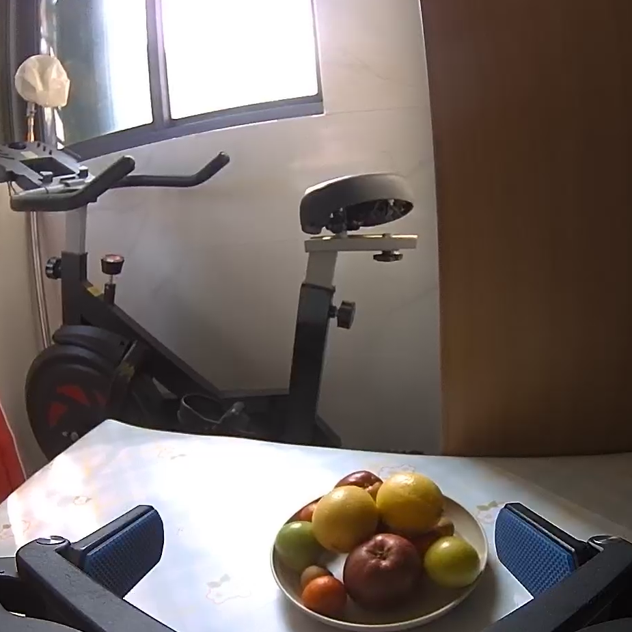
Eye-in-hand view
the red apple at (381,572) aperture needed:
6.5 centimeters
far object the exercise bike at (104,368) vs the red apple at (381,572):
The exercise bike
